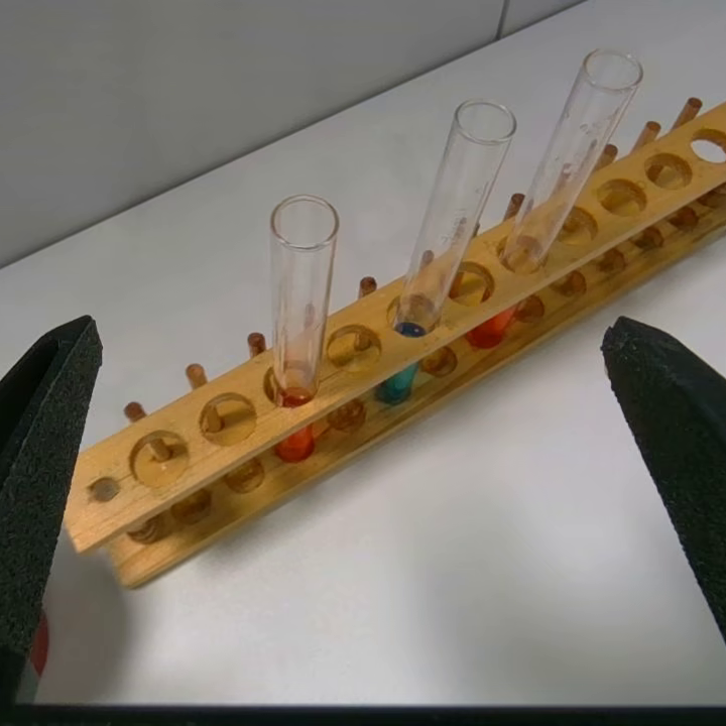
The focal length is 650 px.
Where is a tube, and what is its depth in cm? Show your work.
Position in the image: (303, 220)
Opposite edges: (274, 300), (328, 300)
Size in the image = 328 - 274 = 54 px
True size ≈ 1.6 cm
Distance from the camera = focal length × true size / size in the image = 650 × 1.6 / 54 = 19.3 cm
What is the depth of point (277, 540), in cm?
32.2
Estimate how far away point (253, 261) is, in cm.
40.3
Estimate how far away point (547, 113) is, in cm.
45.2
